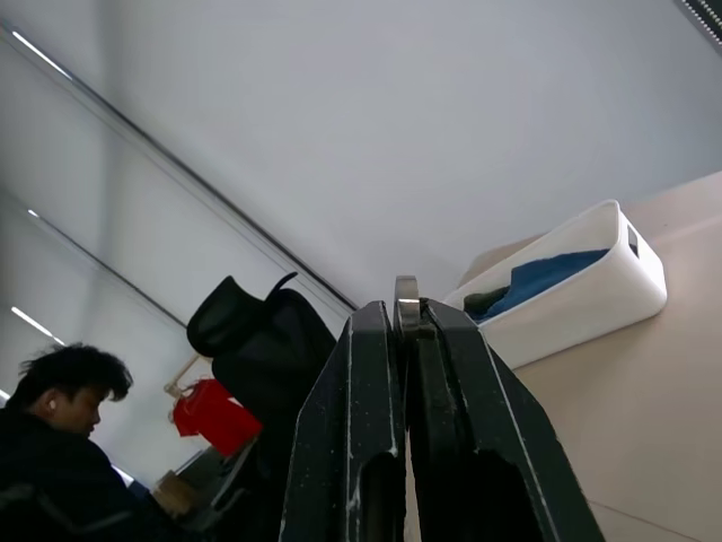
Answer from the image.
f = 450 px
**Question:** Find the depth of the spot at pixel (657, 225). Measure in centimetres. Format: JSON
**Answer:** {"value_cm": 49.3}

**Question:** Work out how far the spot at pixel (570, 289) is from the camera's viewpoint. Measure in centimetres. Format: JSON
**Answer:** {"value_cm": 40.5}

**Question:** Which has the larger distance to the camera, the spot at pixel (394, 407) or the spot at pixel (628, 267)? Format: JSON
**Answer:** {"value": "spot at pixel (628, 267)"}

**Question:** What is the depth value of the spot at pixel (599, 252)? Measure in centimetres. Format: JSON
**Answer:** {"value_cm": 42.6}

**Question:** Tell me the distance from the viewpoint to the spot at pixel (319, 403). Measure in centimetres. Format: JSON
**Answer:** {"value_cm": 6.7}

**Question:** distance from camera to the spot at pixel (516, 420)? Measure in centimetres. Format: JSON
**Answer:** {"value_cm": 6.0}

